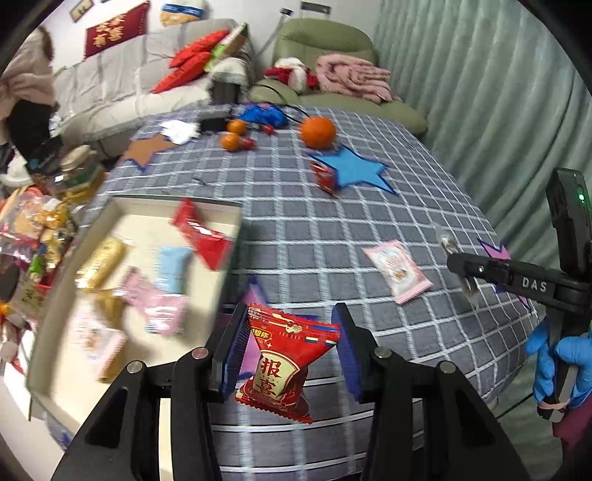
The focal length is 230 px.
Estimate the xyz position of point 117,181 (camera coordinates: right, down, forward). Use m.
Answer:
(-0.310, -0.127, 0.305)

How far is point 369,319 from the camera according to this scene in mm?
219

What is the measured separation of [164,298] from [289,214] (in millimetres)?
186

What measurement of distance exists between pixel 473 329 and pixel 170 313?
1.123 ft

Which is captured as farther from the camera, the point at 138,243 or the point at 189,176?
the point at 189,176

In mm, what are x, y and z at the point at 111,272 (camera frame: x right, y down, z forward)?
(-211, 23, 206)

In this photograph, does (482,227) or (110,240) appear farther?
(482,227)

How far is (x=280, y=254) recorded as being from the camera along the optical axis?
255mm

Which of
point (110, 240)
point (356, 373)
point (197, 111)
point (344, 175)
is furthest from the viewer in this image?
point (197, 111)

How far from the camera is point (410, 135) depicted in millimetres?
570

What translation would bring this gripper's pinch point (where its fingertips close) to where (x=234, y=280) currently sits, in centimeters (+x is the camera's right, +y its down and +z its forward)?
(-5.9, -0.6, 9.8)

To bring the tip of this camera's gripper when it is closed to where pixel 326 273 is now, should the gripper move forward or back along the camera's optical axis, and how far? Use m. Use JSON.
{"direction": "forward", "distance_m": 0.117}

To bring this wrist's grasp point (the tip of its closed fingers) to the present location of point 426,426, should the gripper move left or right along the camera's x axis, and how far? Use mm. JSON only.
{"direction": "right", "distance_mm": 45}

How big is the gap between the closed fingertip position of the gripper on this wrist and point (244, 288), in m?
0.11

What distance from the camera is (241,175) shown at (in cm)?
33.7

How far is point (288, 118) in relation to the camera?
0.47m

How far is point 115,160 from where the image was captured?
3.546 ft

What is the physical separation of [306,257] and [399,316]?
12.5 centimetres

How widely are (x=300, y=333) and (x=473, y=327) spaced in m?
0.27

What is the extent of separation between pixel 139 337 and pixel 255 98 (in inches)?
41.60

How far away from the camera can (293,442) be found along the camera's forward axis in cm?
13.7

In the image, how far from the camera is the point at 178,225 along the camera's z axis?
0.812ft

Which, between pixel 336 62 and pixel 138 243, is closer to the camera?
pixel 138 243

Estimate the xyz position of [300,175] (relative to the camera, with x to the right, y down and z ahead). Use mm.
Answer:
(15, -125, 352)

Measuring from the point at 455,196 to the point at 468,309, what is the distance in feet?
0.93

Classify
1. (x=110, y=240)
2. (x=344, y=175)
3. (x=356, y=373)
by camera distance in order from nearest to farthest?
(x=356, y=373) < (x=110, y=240) < (x=344, y=175)

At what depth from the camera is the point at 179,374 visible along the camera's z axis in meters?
0.06
